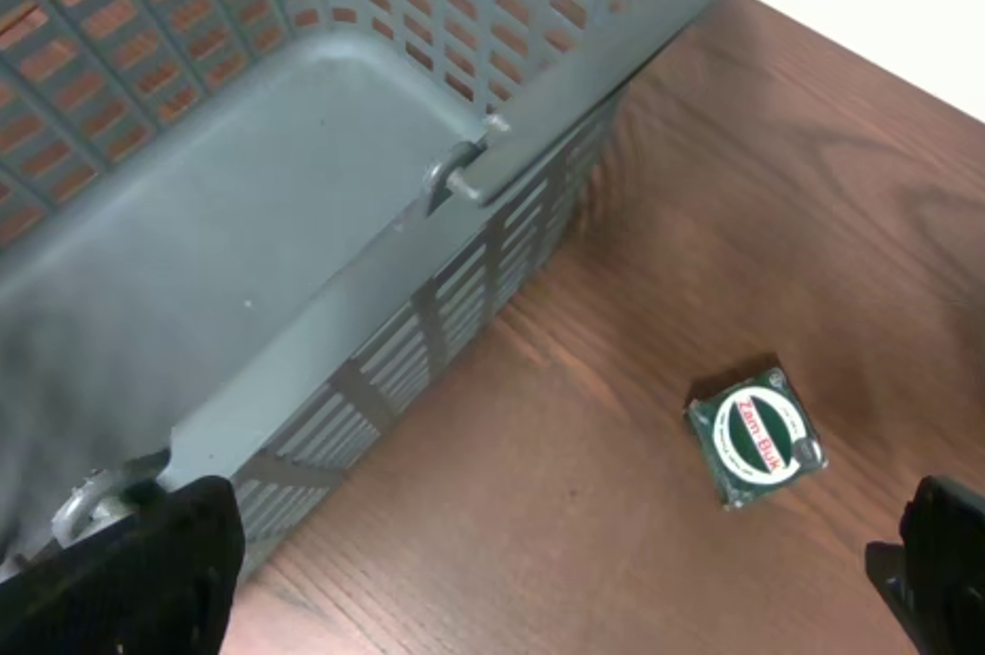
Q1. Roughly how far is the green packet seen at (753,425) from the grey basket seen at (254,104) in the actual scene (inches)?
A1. About 15.4 inches.

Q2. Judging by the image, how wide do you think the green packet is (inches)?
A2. Somewhere near 2.6 inches.

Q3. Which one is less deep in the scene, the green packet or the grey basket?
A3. It's the green packet.

